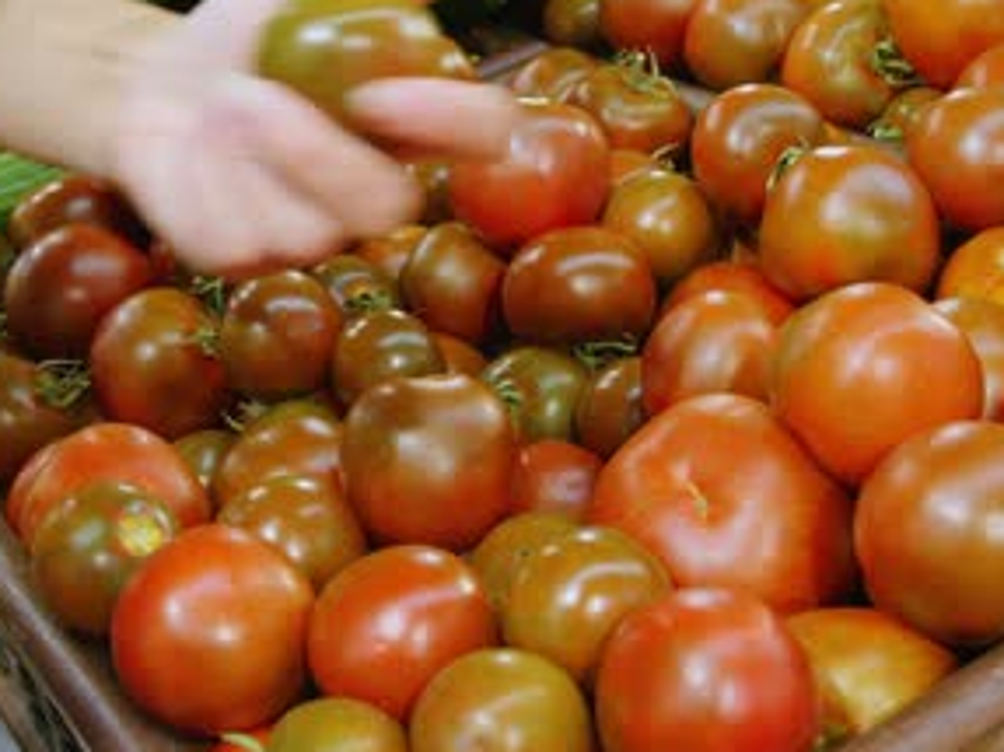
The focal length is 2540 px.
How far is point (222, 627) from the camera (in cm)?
67.9
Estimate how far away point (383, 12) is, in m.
0.614
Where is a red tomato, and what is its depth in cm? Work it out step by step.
Position in the image: (729, 505)
Opposite edges: (620, 449), (851, 568)
Apparent span = √((851 - 620)² + (568 - 449)²) = 260 px
True span ≈ 7.0 cm
Distance = focal length × true span / apparent span = 2540 × 7.0 / 260 = 68.4 cm
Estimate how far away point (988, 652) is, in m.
0.639
